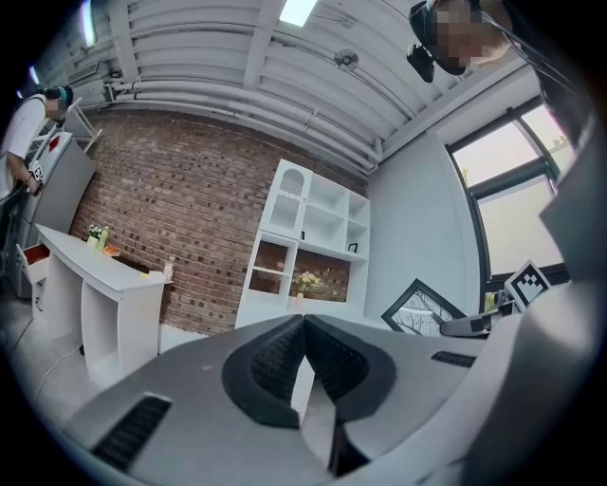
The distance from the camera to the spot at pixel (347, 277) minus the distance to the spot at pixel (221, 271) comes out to 0.45 meters.
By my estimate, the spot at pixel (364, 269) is 1.23 meters from the camera.
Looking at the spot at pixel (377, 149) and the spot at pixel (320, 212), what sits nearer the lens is the spot at pixel (320, 212).
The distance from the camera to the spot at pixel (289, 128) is 1.41 meters.
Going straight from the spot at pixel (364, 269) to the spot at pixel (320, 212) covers 0.66 meters.
